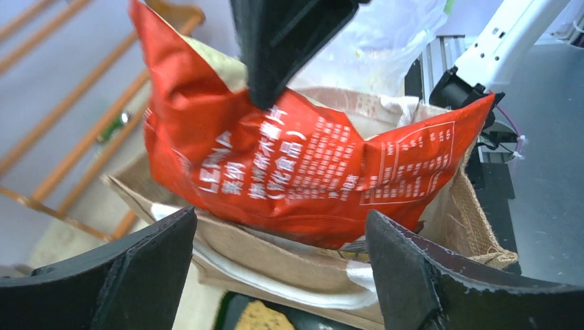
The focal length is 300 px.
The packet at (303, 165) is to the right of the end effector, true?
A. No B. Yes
B

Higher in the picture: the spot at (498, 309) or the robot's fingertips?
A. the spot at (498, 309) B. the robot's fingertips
B

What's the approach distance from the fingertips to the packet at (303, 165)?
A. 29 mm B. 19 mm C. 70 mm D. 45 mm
D

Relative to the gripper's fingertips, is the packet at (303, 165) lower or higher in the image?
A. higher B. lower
A

